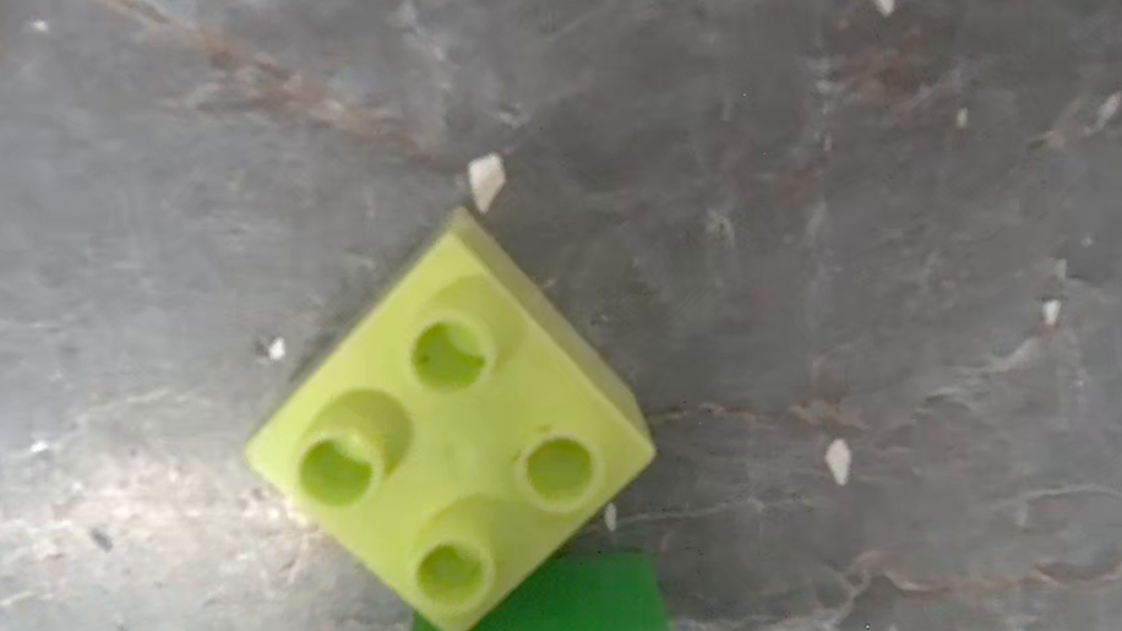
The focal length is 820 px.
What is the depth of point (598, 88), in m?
0.096
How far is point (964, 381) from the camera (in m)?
0.112
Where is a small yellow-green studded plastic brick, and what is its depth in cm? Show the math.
Pixel: (461, 433)
Endpoints: (350, 331), (572, 531)
Span in pixels = √((572 - 350)² + (531 - 331)²) = 299 px
Physical span ≈ 3.1 cm
Depth = focal length · physical span / span in pixels = 820 · 3.1 / 299 = 8.5 cm
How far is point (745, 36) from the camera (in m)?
0.096
